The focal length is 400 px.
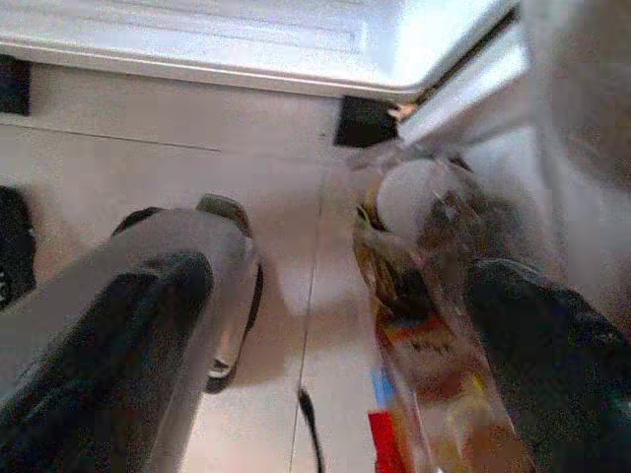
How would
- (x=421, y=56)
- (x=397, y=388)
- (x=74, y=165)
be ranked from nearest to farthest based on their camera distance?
(x=397, y=388)
(x=421, y=56)
(x=74, y=165)

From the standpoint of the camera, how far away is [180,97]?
1.806 ft

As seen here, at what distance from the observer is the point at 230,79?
486mm

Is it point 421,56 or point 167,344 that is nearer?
point 167,344

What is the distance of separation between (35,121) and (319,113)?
15.46 inches

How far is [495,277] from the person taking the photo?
0.09m

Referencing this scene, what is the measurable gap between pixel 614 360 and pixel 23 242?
0.64 meters

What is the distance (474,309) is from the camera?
3.96 inches

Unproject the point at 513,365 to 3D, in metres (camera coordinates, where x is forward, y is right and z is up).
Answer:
(0.083, 0.042, -0.028)

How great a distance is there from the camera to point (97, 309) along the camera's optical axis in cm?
6.9

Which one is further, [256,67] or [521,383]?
[256,67]

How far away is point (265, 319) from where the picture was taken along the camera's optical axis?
589 mm

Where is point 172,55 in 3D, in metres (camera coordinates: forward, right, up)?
(0.455, -0.163, 0.203)

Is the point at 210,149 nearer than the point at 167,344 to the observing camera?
No

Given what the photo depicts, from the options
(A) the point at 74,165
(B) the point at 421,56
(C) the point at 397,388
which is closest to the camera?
(C) the point at 397,388

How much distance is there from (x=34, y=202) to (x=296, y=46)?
16.56 inches

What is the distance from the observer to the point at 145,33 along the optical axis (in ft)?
1.47

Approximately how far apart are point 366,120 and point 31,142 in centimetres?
46.0

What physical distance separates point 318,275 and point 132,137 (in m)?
0.33

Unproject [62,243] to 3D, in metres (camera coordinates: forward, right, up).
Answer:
(0.560, -0.355, -0.016)

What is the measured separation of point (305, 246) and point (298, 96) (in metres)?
0.21

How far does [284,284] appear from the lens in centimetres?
58.5

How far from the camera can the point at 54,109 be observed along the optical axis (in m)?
0.55
